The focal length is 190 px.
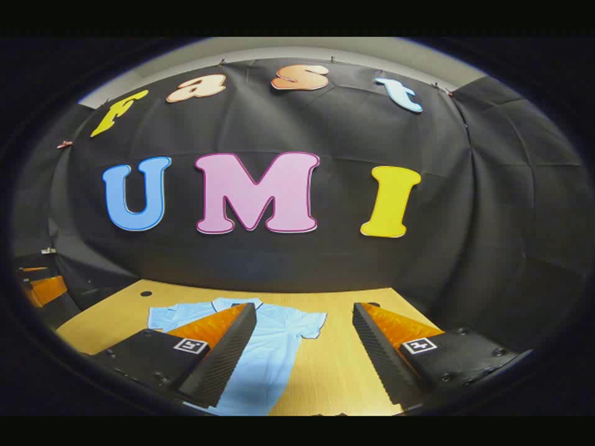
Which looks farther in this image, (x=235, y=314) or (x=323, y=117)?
(x=323, y=117)

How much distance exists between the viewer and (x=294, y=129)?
1.596 feet

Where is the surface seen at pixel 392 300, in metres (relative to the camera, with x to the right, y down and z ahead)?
(0.369, 0.334, 0.601)

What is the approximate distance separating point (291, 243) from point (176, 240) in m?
0.435

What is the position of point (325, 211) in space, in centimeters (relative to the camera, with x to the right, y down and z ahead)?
(8.4, -4.0, 57.4)

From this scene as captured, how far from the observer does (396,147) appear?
504mm

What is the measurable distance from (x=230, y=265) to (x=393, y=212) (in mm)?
609

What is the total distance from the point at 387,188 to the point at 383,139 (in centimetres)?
18.7

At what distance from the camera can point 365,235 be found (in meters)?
0.605

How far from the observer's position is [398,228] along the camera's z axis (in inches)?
23.54

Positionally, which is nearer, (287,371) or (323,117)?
(287,371)

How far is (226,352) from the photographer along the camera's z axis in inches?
2.75

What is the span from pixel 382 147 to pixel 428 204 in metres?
0.294

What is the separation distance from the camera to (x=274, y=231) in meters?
0.588

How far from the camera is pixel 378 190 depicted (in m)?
0.555

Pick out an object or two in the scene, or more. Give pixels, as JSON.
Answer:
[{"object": "black cloth wall", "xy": [495, 204]}]

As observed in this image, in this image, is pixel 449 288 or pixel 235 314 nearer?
pixel 235 314

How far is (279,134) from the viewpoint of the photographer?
489 mm
